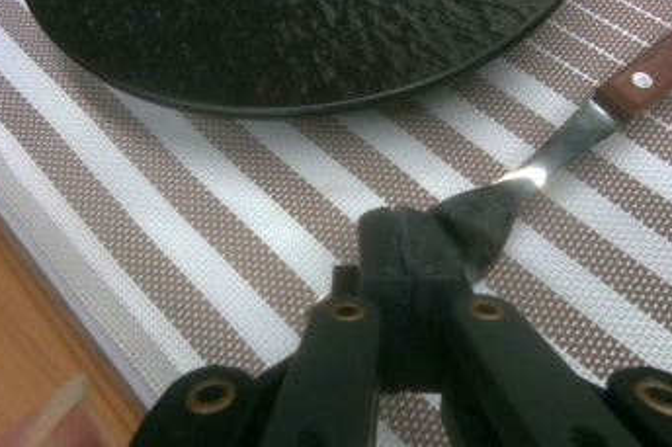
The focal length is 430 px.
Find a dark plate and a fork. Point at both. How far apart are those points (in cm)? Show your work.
Dark plate: pixel (262, 38), depth ≈ 14.3 cm
Fork: pixel (567, 145), depth ≈ 13.1 cm
Difference across the image ≈ 10.4 cm
Depth difference = 14.3 - 13.1 = 1.2 cm
Distance = √(difference across the image² + depth difference²) = √(10.4² + 1.2²) = 10.5 cm
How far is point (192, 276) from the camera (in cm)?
12.5
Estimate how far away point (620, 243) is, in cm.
12.3
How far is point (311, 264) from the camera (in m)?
0.125
